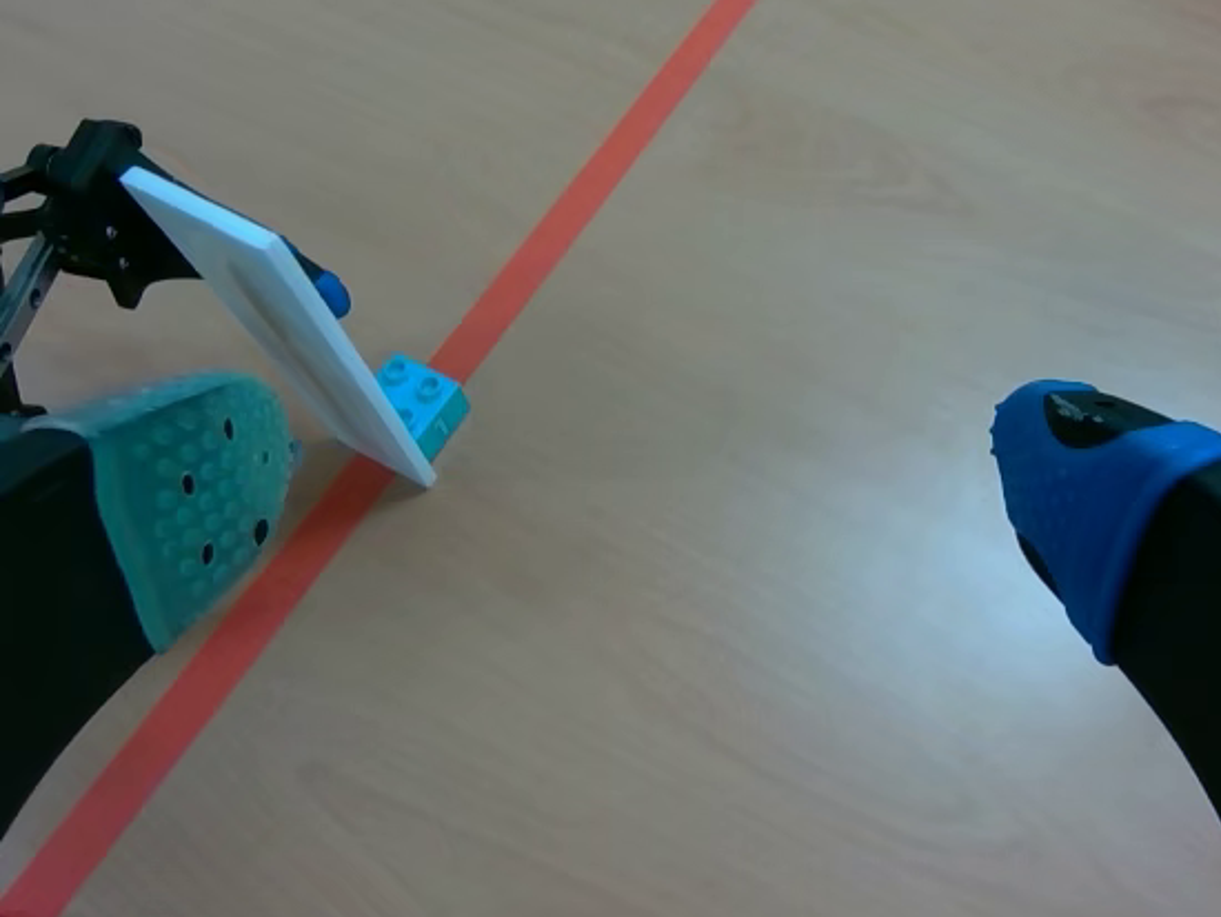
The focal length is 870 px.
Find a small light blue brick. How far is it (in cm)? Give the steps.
Position in the image: (431, 405)
Edge pixels: (401, 357), (450, 433)
Span in the image = sqrt((450 - 401)**2 + (433 - 357)**2) = 90 px
Actual span ~ 3.6 cm
Distance = focal length * actual span / span in the image = 870 * 3.6 / 90 = 34.8 cm
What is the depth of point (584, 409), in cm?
35.8
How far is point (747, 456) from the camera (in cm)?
34.9
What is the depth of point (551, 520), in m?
0.336
